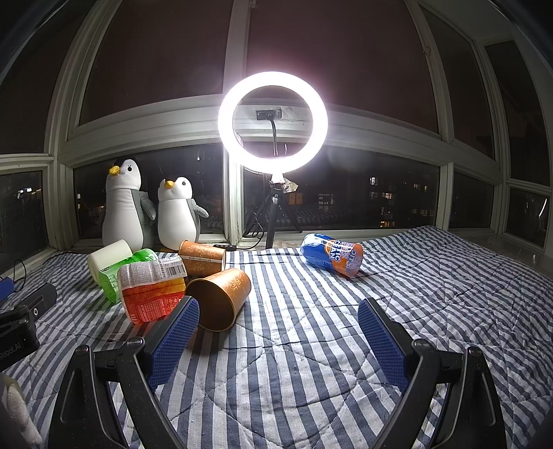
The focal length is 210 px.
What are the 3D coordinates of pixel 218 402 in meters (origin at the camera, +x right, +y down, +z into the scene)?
(-0.054, 0.148, 0.148)

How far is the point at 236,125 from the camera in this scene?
519 millimetres

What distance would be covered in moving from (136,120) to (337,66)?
0.690 metres

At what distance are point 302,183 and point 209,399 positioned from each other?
0.637 metres

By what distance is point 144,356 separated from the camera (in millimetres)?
61

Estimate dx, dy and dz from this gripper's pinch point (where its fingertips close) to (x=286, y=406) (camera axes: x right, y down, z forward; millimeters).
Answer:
(6, 112, 18)

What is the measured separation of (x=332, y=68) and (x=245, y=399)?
0.862 m

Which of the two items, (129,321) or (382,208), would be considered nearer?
(129,321)

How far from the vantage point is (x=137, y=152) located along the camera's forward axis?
1.758 feet

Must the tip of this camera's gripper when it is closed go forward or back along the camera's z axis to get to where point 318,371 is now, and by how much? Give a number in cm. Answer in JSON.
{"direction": "forward", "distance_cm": 5.9}

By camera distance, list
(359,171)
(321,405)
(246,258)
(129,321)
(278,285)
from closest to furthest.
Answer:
(321,405)
(129,321)
(278,285)
(246,258)
(359,171)

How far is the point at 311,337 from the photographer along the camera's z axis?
9.57 inches

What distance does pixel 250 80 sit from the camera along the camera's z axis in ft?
1.258

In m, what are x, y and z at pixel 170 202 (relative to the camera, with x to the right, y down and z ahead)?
(-0.287, -0.100, 0.520)

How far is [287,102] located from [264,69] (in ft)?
0.530

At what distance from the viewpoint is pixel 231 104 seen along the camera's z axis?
42.1 cm

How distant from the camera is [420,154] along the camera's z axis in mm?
640

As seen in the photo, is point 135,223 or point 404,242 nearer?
point 135,223

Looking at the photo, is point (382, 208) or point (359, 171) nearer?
point (359, 171)

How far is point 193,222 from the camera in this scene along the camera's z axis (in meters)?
0.561

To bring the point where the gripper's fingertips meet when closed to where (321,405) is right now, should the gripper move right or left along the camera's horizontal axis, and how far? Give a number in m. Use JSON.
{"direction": "right", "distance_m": 0.039}

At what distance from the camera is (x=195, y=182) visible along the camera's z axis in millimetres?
625

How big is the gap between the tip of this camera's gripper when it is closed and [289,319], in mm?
169

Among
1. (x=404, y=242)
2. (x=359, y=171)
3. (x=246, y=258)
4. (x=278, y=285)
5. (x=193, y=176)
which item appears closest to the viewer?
(x=278, y=285)

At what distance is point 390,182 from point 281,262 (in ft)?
1.824

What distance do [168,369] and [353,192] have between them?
74.5 cm

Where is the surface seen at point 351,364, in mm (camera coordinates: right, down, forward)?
(80, 135, 192)
